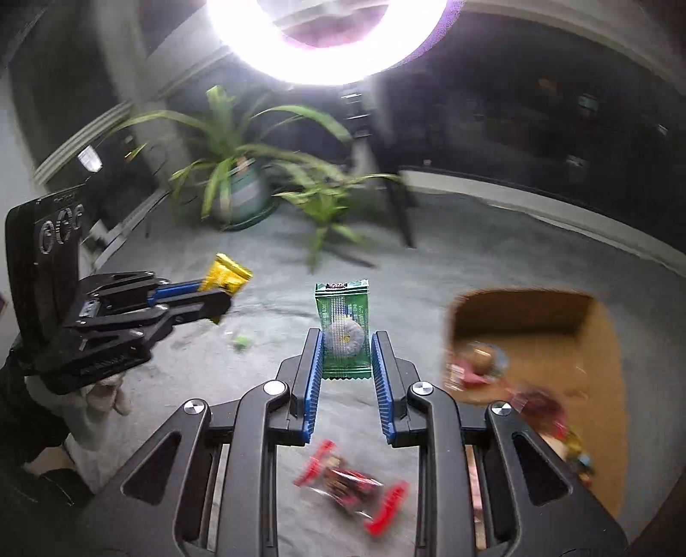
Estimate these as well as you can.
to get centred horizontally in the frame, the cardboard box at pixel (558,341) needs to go left.
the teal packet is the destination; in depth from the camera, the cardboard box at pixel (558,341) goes closer
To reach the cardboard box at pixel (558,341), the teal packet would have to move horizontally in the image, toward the right.
